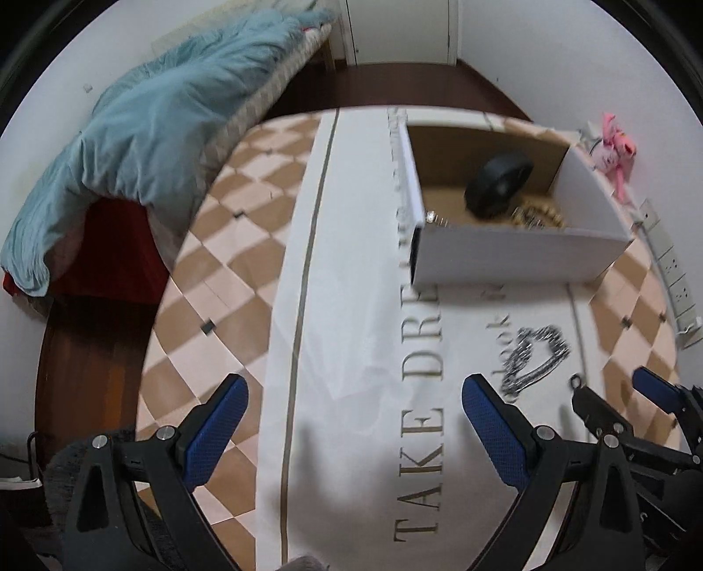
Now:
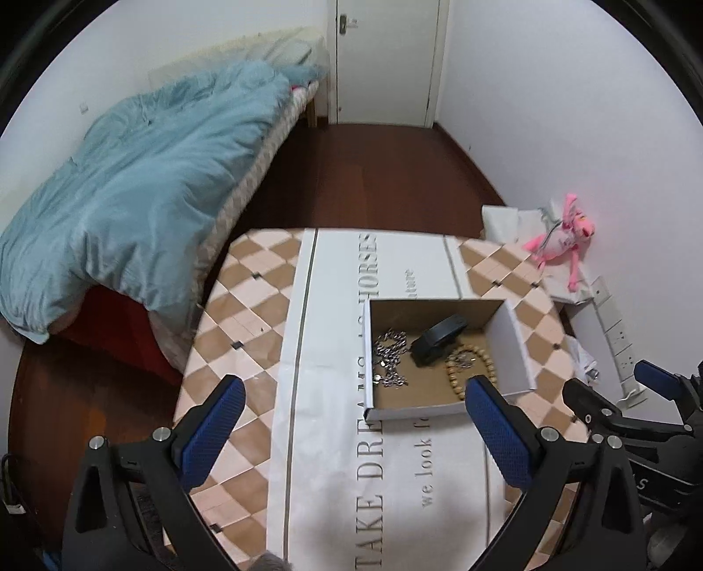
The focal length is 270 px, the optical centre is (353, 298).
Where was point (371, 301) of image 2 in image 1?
[410, 129]
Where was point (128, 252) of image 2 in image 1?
[124, 147]
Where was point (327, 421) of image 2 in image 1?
[355, 289]
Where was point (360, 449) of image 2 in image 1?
[407, 331]
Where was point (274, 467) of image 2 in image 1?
[273, 366]
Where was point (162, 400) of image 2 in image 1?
hidden
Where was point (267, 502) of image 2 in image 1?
[259, 423]
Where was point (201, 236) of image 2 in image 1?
[208, 130]
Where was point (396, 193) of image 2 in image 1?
hidden
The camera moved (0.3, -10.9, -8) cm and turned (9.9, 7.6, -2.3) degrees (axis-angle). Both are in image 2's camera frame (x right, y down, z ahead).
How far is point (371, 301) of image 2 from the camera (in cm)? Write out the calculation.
In image 1: (410, 129)
Lens distortion: too large to triangulate
Depth by eye ≈ 29.3 cm
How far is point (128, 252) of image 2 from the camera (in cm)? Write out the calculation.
In image 1: (124, 147)
Lens distortion: too large to triangulate
Depth by eye ≈ 28.3 cm
